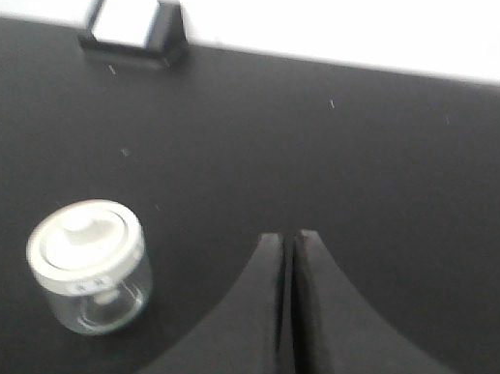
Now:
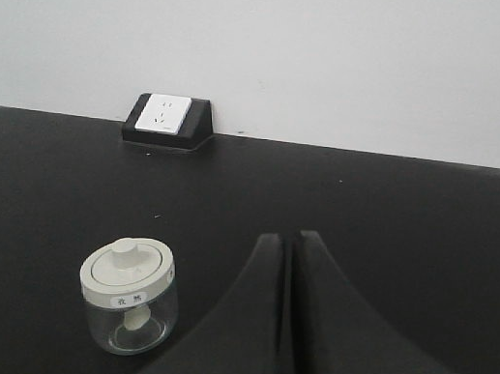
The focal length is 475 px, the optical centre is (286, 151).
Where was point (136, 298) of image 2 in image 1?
[99, 283]
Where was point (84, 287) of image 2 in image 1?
[36, 273]
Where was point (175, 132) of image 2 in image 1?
[143, 45]
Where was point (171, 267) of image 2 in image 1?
[137, 239]
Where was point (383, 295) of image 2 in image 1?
[382, 247]
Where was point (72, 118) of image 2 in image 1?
[21, 23]
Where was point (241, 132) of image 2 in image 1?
[218, 39]
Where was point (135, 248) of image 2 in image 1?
[92, 223]
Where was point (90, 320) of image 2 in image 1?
[51, 302]
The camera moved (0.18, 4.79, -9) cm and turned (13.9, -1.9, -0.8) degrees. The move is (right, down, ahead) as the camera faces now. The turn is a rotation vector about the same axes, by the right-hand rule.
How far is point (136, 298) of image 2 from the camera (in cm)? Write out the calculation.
In image 1: (99, 283)
Lens distortion: small
Corrected for the turn = (99, 283) rotated by (-13.9, 1.9, 0.8) degrees = (96, 413)
Parallax in y = 413 - 298 = 115 px
Pixels from centre = 413 - 151 = 262 px
Depth = (focal length · move down - pixels from centre · move ahead) / parallax = (475 · 4.79 - 262 · (-9)) / 115 = (2275.25 - (-2358)) / 115 = 4633.25 / 115 = 40.3 cm
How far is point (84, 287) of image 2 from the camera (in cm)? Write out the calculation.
In image 1: (36, 273)
Lens distortion: small
Corrected for the turn = (36, 273) rotated by (-13.9, 1.9, 0.8) degrees = (30, 399)
Parallax in y = 399 - 287 = 112 px
Pixels from centre = 399 - 151 = 248 px
Depth = (focal length · move down - pixels from centre · move ahead) / parallax = (475 · 4.79 - 248 · (-9)) / 112 = (2275.25 - (-2232)) / 112 = 4507.25 / 112 = 40.2 cm
